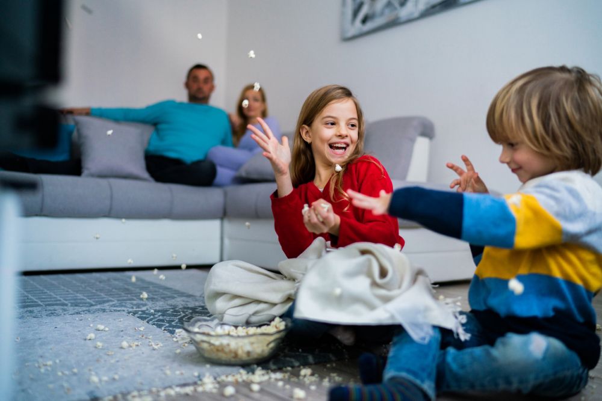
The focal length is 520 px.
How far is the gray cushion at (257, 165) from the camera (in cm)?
288.5
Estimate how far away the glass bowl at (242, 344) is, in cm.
106.8
